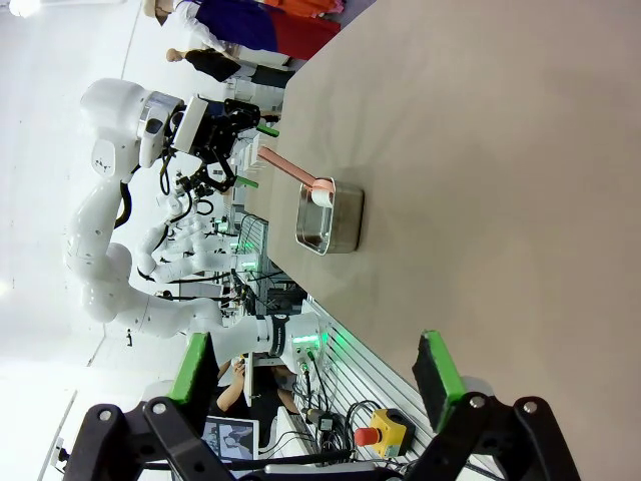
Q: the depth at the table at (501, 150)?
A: Approx. 31.4 centimetres.
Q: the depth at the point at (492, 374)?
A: Approx. 30.6 centimetres.
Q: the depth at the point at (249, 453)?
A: Approx. 116.5 centimetres.
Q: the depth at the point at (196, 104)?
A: Approx. 44.8 centimetres.
